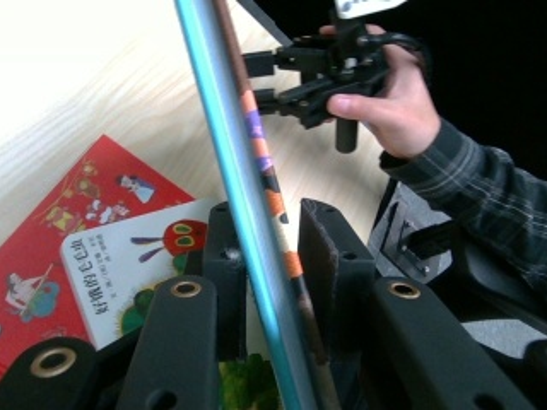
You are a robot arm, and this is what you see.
I'm checking: the white caterpillar picture book @ x=132, y=263 further than 40 centimeters from the camera? No.
The spot at pixel x=170, y=94 to the red book @ x=23, y=289, how far? Answer in a sentence. The direct distance between the spot at pixel x=170, y=94 and the red book @ x=23, y=289 works out to 21 centimeters.
How far off is the spot at pixel x=142, y=41 from whoever took this picture? Answer in a sentence. Along the camera's viewing axis, the spot at pixel x=142, y=41 is 35 centimeters out.
What depth would a depth sensor at the camera report for the red book @ x=23, y=289? Answer in a sentence. The distance between the camera and the red book @ x=23, y=289 comes out to 21 centimeters.
So how far away from us is the spot at pixel x=164, y=221 in this picture? Answer in a sentence. From where the picture was taken, the spot at pixel x=164, y=221 is about 27 centimeters away.
Does the gap between the lens and the spot at pixel x=202, y=289 exceed 20 centimeters? No.
